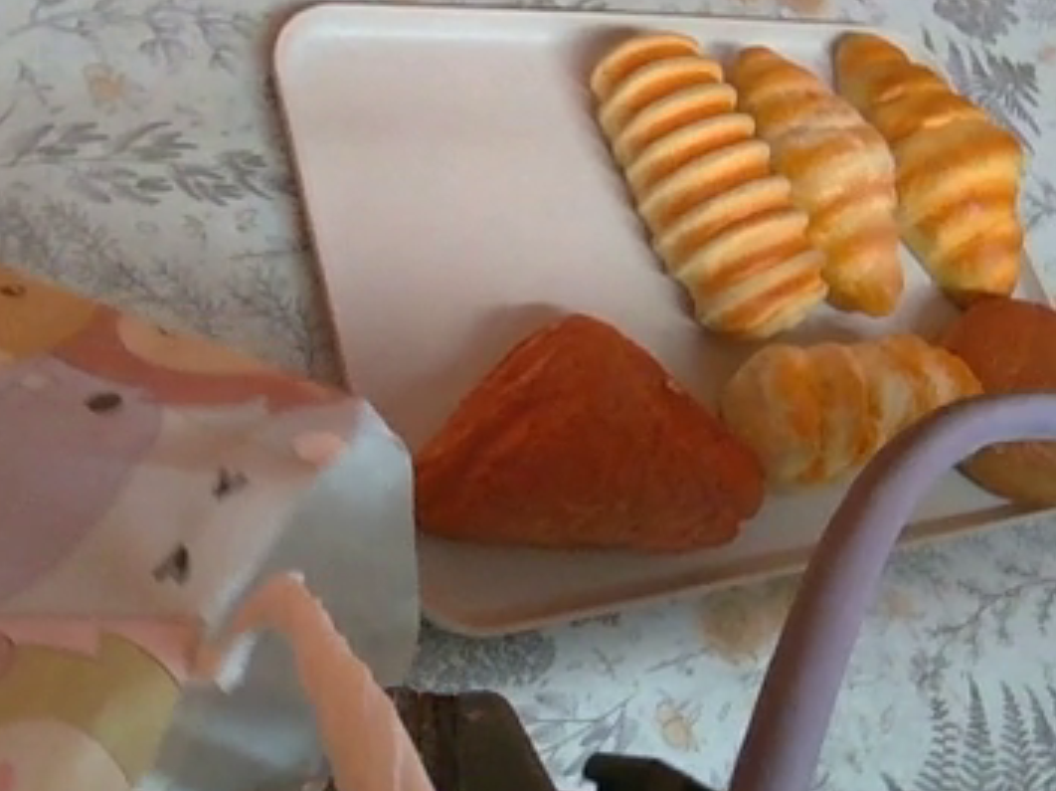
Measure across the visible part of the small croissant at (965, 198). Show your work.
Actual size ≈ 13.4 cm
Edge pixels: (900, 49), (1006, 292)
Size in the image = √((1006 - 900)² + (292 - 49)²) = 265 px
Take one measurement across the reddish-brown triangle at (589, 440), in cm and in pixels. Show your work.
Actual size ≈ 8.6 cm
Edge pixels: (586, 548), (594, 321)
Size in the image = √((594 - 586)² + (548 - 321)²) = 227 px
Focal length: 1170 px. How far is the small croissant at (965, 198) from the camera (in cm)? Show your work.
Depth = focal length · actual size / size in the image = 1170 · 13.4 / 265 = 59.2 cm
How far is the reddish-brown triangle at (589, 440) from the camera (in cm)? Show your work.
Depth = focal length · actual size / size in the image = 1170 · 8.6 / 227 = 44.3 cm
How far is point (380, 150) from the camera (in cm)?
48.5
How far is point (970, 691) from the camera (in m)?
0.481
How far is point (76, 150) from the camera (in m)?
0.437
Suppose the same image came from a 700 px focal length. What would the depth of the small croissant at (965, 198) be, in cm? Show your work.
Depth = focal length · actual size / size in the image = 700 · 13.4 / 265 = 35.4 cm
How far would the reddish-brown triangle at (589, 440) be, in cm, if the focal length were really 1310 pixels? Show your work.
Depth = focal length · actual size / size in the image = 1310 · 8.6 / 227 = 49.6 cm
